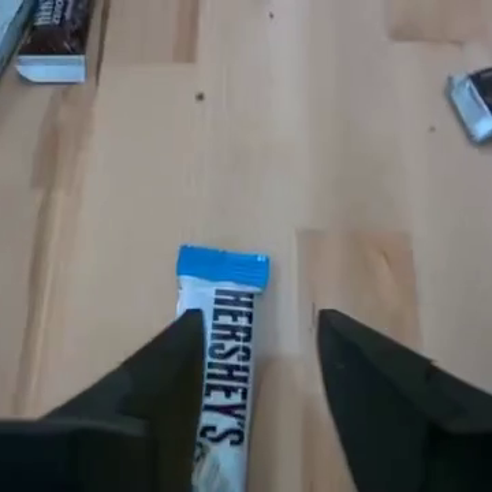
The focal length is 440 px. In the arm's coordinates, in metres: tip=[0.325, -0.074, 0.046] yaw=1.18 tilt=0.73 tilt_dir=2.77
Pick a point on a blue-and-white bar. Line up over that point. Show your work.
Blue-and-white bar: at (224, 368)
Where the gripper would land: (255, 353)
Gap right in the picture ~ -0.010 m
Gap up in the picture ~ -0.004 m
Picture right, in the arm's axes = (cos(yaw), sin(yaw)) = (cos(1.18), sin(1.18)) = (0.381, 0.925)
Picture up, in the arm's axes = (-sin(yaw), cos(yaw)) = (-0.925, 0.381)
Move = gap right * picture right + gap up * picture up = -0.010 * (0.381, 0.925) + (-0.004) * (-0.925, 0.381) = (0.000, -0.011) m
New position = tip + move = (0.325, -0.074) + (0.000, -0.011) = (0.325, -0.085) m
Length of the move = sqrt(0.000**2 + (-0.011)**2) = 0.011 m
Lined up before the move (within 0.02 m)? 0.011 < 0.02, so yes
